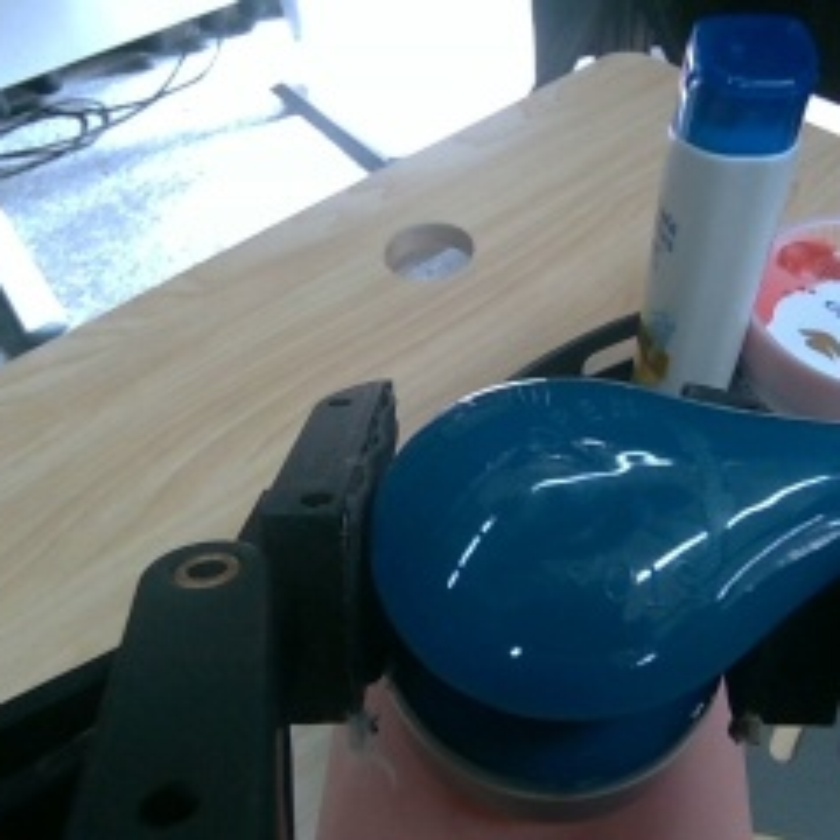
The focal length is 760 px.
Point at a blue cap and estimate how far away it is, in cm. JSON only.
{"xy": [750, 50], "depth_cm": 19.8}
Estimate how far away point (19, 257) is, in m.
1.405
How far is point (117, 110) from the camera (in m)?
1.776
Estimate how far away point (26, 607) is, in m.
0.301
